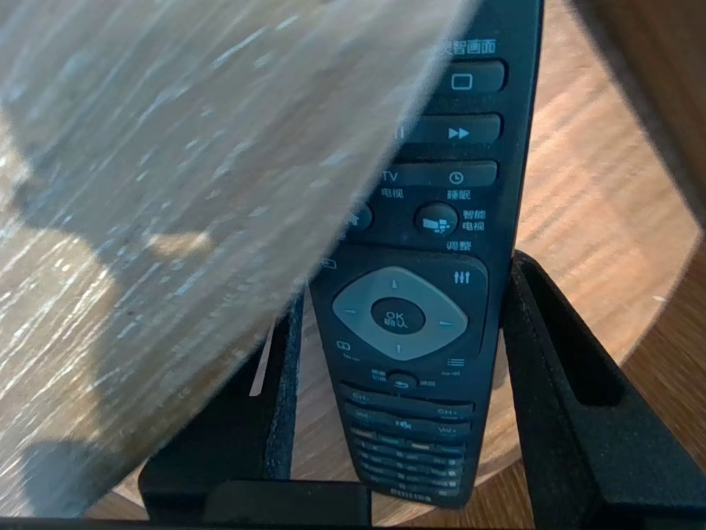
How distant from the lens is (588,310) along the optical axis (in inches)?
7.13

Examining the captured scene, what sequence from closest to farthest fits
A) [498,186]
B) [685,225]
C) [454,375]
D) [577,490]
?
[577,490] → [498,186] → [454,375] → [685,225]

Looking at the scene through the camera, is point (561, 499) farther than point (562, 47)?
No

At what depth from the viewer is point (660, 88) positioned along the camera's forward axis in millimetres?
141

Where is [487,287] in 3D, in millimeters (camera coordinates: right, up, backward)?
(30, -5, -107)

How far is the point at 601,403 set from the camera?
0.084m

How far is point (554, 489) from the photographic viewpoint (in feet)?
0.268

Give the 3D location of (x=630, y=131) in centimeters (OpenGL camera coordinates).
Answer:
(9.1, 4.4, -15.4)

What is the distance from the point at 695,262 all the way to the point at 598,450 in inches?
5.45

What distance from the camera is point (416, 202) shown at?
0.097 m

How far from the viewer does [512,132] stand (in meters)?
0.087

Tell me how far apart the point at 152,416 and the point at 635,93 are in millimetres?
161

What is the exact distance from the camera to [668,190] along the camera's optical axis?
162 mm

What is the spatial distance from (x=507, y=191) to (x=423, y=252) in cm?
2.2

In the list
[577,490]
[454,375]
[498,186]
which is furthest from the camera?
[454,375]

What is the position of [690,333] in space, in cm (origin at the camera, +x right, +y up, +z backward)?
(12.7, -2.5, -17.6)

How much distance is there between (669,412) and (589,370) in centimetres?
12.0

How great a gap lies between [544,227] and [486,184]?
84 mm

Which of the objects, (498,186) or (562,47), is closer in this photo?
(498,186)

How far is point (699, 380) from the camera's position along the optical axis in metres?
0.170

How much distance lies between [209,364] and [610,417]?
0.216 feet

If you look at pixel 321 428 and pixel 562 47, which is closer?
pixel 562 47

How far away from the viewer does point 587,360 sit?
0.090 metres
